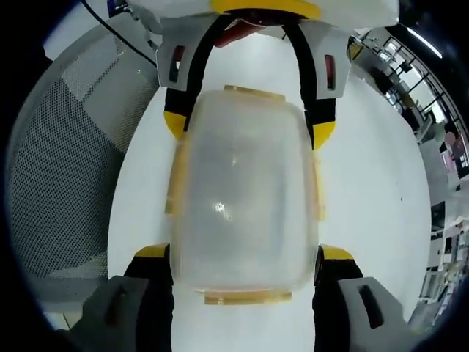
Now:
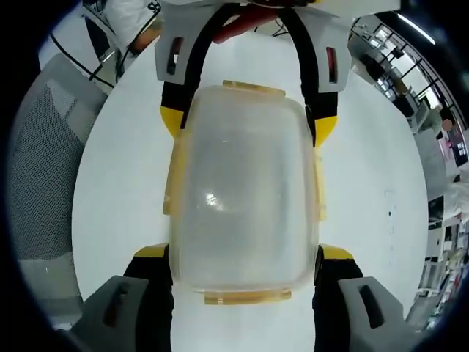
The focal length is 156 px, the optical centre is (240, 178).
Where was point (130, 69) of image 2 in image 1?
hidden
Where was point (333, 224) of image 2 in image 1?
[367, 195]
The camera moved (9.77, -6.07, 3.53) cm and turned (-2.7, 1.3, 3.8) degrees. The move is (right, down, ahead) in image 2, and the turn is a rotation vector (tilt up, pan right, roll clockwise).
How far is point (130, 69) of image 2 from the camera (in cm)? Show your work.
Same point in image 1: hidden, so can't triangulate
Estimated depth ≈ 20.5 cm
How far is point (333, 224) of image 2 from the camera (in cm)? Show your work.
Same point in image 1: (367, 195)
Lens distortion: too large to triangulate
Estimated depth ≈ 18.5 cm
